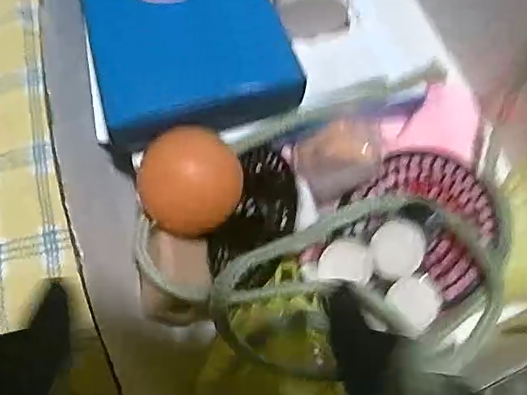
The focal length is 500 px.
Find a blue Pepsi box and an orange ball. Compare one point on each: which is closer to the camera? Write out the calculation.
Blue Pepsi box: pixel (189, 40), depth: about 19.1 cm
Orange ball: pixel (189, 176), depth: about 16.9 cm
Depths: 16.9 < 19.1
Closer to the camera: orange ball
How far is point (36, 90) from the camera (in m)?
0.26
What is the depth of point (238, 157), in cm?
19.4
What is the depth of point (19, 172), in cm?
23.7
